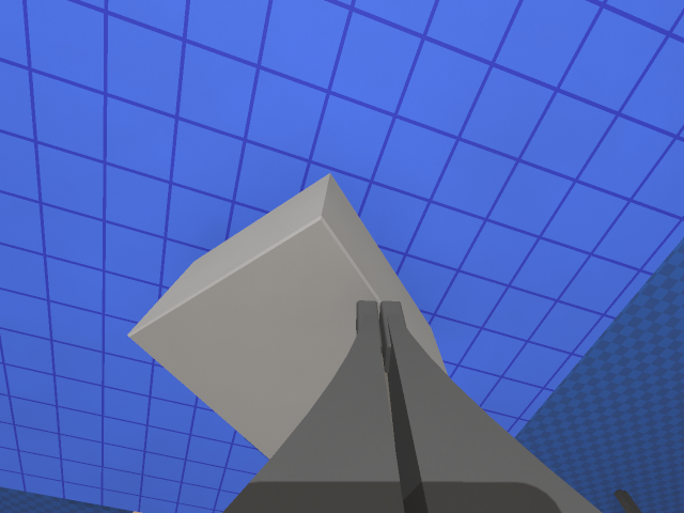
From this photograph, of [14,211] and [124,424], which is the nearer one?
[14,211]

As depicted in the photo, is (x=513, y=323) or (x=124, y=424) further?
(x=124, y=424)

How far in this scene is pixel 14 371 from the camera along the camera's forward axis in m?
0.206

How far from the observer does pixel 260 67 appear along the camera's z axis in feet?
0.433

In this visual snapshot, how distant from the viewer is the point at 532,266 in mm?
169

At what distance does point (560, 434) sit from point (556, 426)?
54 mm

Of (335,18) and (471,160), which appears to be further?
(471,160)

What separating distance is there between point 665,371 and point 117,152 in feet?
5.600

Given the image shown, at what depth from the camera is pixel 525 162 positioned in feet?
0.481

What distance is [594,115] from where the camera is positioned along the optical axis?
0.452ft

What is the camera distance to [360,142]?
0.472ft

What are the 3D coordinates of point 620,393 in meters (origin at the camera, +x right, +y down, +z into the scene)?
(1.045, 0.515, 1.253)

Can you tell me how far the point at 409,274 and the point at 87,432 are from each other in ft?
0.805

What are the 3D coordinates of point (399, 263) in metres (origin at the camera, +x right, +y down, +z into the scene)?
(0.029, 0.004, 0.169)

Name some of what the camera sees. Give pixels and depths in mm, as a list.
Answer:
- box (276, 314): 112 mm

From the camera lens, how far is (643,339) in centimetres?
113.9

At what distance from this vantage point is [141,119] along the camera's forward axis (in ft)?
0.462

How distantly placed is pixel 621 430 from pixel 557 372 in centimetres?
163.8
